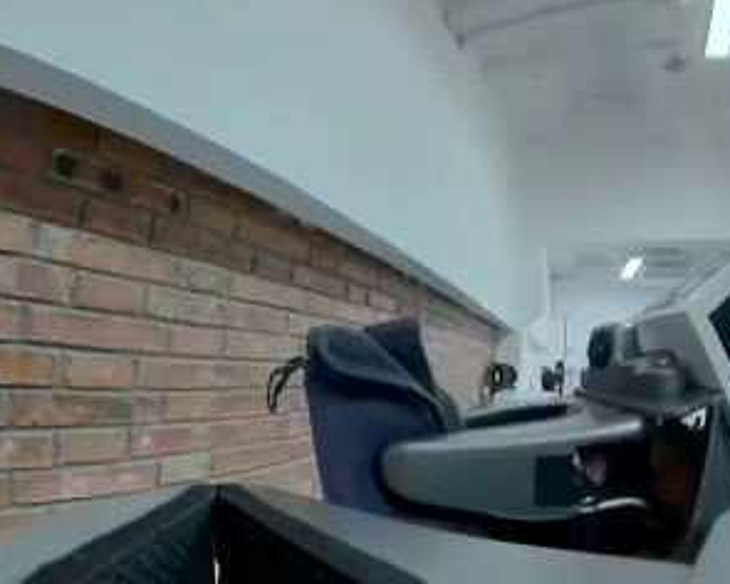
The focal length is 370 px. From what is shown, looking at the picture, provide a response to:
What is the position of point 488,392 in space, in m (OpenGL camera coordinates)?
(0.886, -0.681, -2.715)

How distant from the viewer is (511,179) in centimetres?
304.5

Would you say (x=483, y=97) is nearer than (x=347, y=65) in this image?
No

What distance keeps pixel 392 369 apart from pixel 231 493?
0.091 metres

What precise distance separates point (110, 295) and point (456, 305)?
1844 millimetres

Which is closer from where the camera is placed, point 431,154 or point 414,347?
point 414,347

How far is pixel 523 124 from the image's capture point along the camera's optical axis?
3251 mm

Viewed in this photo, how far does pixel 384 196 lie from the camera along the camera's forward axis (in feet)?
3.141

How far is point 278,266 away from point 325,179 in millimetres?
215

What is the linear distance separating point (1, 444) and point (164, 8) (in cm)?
64.6

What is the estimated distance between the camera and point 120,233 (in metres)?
0.471

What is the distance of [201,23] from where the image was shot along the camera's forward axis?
0.452 meters

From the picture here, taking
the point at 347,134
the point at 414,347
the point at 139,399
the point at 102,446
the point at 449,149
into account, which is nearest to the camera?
the point at 414,347

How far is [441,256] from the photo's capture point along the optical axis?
53.49 inches

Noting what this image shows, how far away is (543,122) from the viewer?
10.398ft

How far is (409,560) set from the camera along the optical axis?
65 mm

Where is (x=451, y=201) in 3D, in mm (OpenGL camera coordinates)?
(337, 339, -1491)

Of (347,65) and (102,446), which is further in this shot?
(347,65)

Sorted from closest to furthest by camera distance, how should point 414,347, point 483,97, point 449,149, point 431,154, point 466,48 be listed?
point 414,347 < point 431,154 < point 449,149 < point 466,48 < point 483,97

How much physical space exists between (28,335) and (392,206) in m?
0.863

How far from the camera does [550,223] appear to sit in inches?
130.95

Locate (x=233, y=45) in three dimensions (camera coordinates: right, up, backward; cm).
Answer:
(-17.6, 39.5, -50.9)

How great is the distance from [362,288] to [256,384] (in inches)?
19.71
